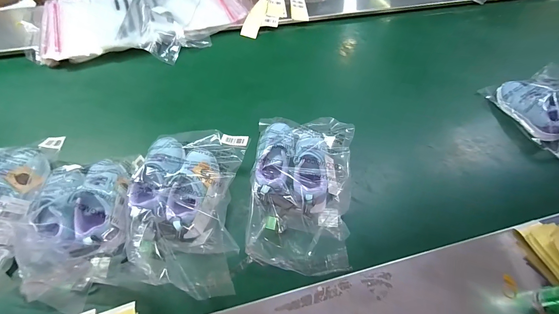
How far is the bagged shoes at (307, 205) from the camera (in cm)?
50.1
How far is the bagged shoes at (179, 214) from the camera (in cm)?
47.5
